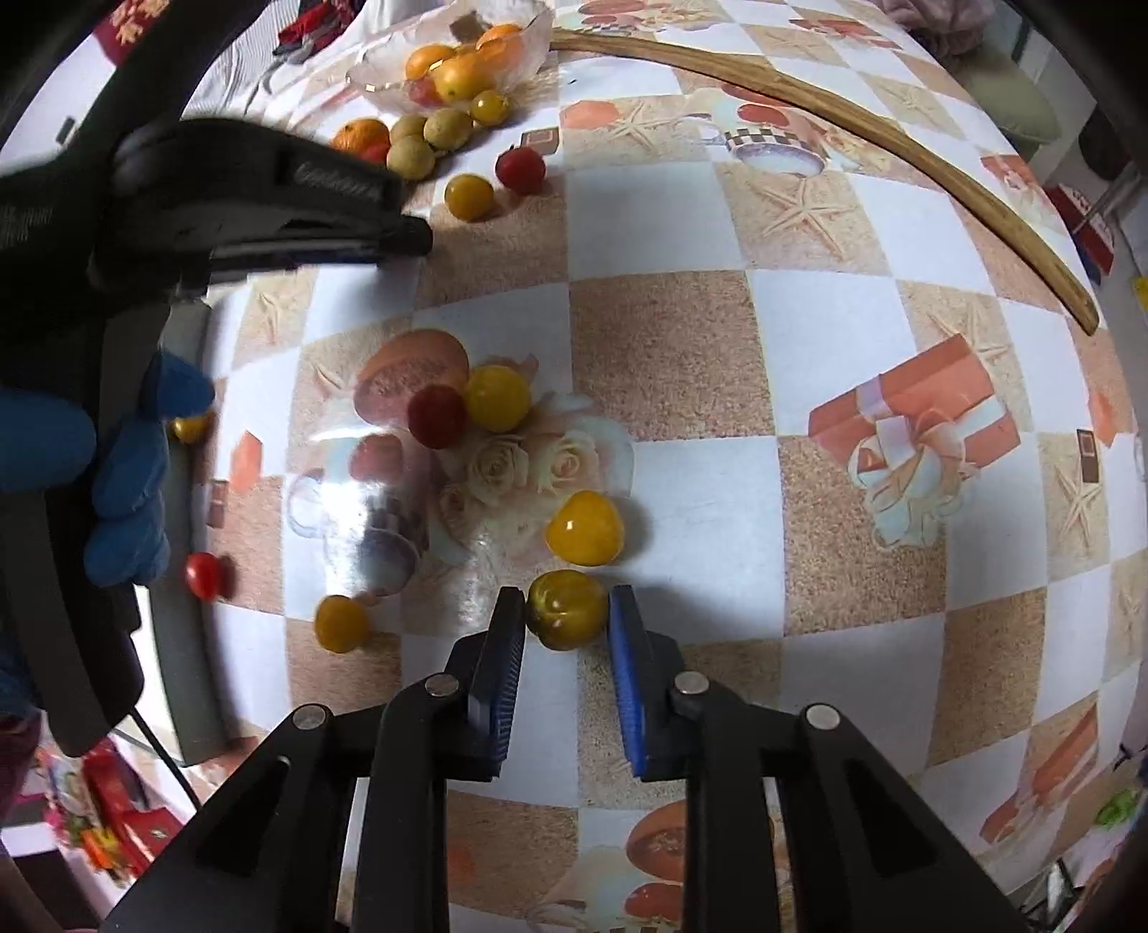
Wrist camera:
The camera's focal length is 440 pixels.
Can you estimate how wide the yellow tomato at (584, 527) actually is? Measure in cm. 2.2 centimetres
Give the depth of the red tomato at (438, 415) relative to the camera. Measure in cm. 13.8 centimetres
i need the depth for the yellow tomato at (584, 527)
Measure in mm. 121 millimetres
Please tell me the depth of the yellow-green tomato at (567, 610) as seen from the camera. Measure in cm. 11.2 centimetres
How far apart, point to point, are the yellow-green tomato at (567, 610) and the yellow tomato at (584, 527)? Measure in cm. 2.3 centimetres
